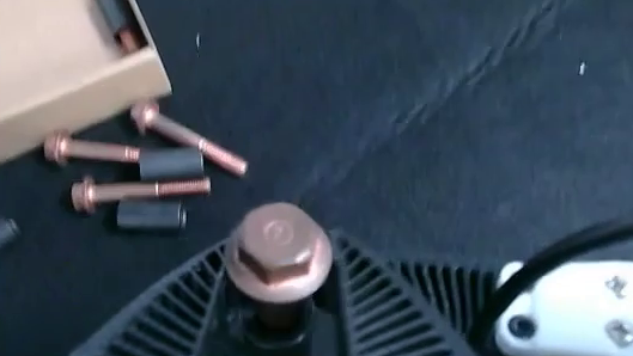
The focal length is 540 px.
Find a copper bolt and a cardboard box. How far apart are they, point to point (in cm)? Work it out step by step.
Copper bolt: at (278, 247), depth ≈ 10.8 cm
Cardboard box: at (38, 103), depth ≈ 27.7 cm
Gap in the image plane ≈ 14.3 cm
Depth gap = 27.7 − 10.8 = 16.9 cm
Distance = √(gap in the image plane² + depth gap²) = √(14.3² + 16.9²) = 22.1 cm
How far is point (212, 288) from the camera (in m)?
0.107
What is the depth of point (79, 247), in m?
0.298
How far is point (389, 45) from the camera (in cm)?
34.0
